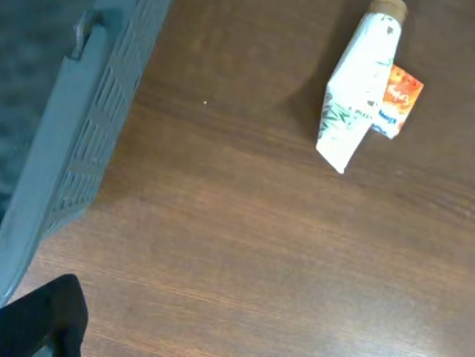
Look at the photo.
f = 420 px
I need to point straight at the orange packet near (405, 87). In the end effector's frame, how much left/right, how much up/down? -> It's 0.134 m to the right and 0.083 m down.
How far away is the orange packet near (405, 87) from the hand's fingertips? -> The orange packet near (405, 87) is 0.441 m away.
